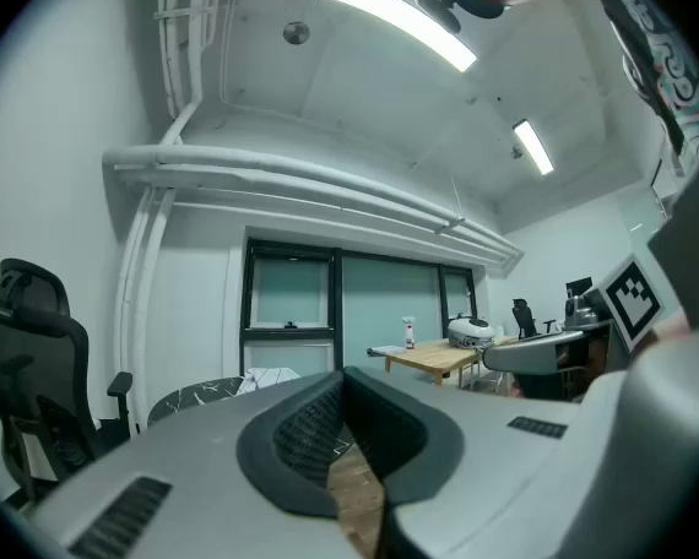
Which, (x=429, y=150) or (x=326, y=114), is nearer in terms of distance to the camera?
(x=326, y=114)

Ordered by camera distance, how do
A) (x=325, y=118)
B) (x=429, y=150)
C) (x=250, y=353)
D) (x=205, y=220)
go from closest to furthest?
1. (x=205, y=220)
2. (x=250, y=353)
3. (x=325, y=118)
4. (x=429, y=150)

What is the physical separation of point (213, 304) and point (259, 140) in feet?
4.88

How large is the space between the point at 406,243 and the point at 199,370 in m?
2.23

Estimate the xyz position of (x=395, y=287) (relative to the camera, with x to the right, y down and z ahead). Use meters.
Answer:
(0.557, 0.097, 2.211)

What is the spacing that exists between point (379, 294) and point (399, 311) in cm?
33.9

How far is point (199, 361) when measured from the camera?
100.5cm

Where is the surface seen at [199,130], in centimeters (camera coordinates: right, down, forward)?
(-133.6, -134.4, 108.3)

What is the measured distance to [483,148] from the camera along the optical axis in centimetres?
199.4

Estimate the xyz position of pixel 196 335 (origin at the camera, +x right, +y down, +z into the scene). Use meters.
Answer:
(-1.056, 0.395, 1.033)

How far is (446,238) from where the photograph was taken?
2.25 metres

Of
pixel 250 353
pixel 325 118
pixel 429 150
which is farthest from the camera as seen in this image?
pixel 429 150

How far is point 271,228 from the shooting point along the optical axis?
1.40 meters

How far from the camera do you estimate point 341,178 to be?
1156 mm

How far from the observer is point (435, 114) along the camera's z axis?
5.287 ft

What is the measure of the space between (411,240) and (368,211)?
0.77 m

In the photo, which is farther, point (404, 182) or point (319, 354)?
point (404, 182)

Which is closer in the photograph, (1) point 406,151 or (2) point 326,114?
(2) point 326,114

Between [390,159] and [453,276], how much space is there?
1.99 meters

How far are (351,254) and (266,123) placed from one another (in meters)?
1.64

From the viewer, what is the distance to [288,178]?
3.868ft

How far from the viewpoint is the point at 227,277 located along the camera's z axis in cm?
119.4

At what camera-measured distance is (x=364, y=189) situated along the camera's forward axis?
4.126 ft
